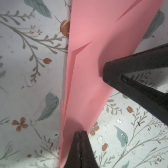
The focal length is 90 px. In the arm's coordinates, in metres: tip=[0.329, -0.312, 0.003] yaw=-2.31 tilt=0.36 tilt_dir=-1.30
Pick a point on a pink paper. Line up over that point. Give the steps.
Pink paper: at (94, 65)
Spot straight below the gripper: (79, 134)
Offset right in the image ≈ 0.014 m
Offset up in the image ≈ 0.066 m
Image right, in the arm's axes = (cos(yaw), sin(yaw)) = (cos(-2.31), sin(-2.31)) = (-0.674, -0.739)
Image up, in the arm's axes = (-sin(yaw), cos(yaw)) = (0.739, -0.674)
Move = offset right × image right + offset up × image up = 0.014 × (-0.674, -0.739) + 0.066 × (0.739, -0.674) = (0.039, -0.055) m
Goal = tip + move = (0.329, -0.312) + (0.039, -0.055) = (0.368, -0.367) m
Length of the move = √(0.039² + (-0.055)²) = 0.067 m
Lined up to begin with (within 0.02 m)? 0.067 ≥ 0.02, so no
